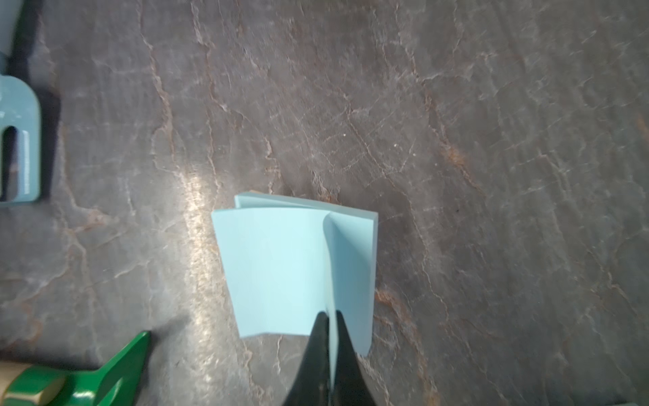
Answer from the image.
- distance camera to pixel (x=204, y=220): 157 millimetres
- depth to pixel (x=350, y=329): 117 millimetres
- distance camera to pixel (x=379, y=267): 161 millimetres
